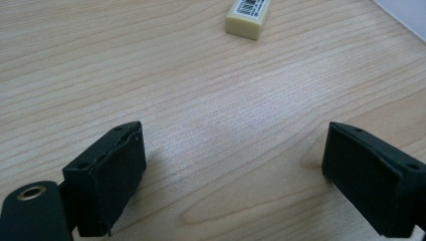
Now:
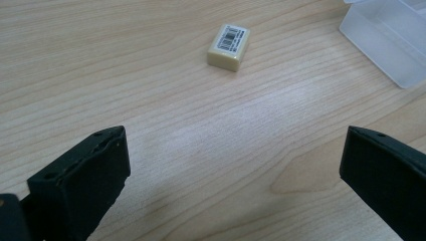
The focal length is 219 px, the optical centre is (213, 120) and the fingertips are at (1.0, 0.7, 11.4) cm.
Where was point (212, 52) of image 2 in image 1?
[231, 17]
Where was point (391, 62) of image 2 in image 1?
out of view
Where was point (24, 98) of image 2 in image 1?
[28, 67]
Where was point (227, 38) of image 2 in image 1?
[247, 2]
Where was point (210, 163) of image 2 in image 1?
[231, 134]
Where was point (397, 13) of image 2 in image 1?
out of view
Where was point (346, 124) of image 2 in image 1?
[384, 94]
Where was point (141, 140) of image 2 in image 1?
[154, 109]
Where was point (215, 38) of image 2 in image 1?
[234, 4]
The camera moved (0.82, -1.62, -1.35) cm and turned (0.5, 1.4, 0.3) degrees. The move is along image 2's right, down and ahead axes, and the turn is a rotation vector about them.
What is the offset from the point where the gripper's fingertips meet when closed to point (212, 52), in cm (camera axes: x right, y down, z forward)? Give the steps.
In image 1: (231, 17)
Lens distortion: small
Corrected for the turn = (231, 17) rotated by (-0.5, -1.4, -0.3) degrees = (225, 19)
Disparity in y = 19 - 52 = -33 px
Pixels from centre = 19 - 120 = -101 px
Depth = (focal length * move down - pixels from centre * move ahead) / disparity = (219 * (-1.62) - (-101) * (-1.35)) / (-33) = (-354.78 - 136.35) / (-33) = -491.13 / (-33) = 14.9 cm
Right of the camera = (x - centre x) * depth / focal length = (212 - 213) * 14.9 / 219 = -0.1 cm
Down from the camera = (y - centre y) * depth / focal length = (52 - 120) * 14.9 / 219 = -4.6 cm
From the fingertips = (right, down, depth) - fingertips = (-0.1, -4.6, 14.9) - (1.0, 0.7, 11.4) = (-1.1, -5.3, 3.5) cm
Would closing now pinch that exact spot? no
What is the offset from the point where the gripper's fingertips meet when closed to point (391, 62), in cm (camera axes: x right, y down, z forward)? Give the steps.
In image 1: out of view, so can't triangulate
Depth by eye ~ 15.2 cm
Right of the camera ~ 12.5 cm
Down from the camera ~ -4.1 cm
From the fingertips = (right, down, depth) - fingertips = (12.5, -4.1, 15.2) - (1.0, 0.7, 11.4) = (11.5, -4.8, 3.8) cm
Would closing now pinch that exact spot? no
